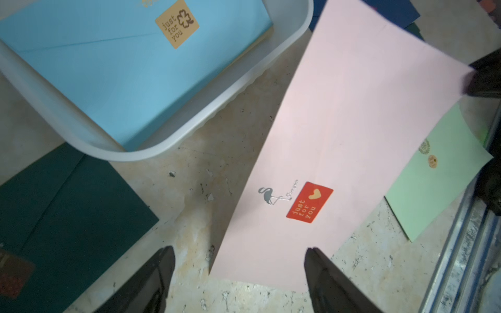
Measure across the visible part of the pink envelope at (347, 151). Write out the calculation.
Actual size ~ 22.2 cm
Endpoints: (286, 289), (402, 30)
Size in pixels = sqrt((402 - 286)**2 + (289 - 30)**2) = 284 px
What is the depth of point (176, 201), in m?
0.180
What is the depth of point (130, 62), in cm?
15.1
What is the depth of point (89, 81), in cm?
13.8
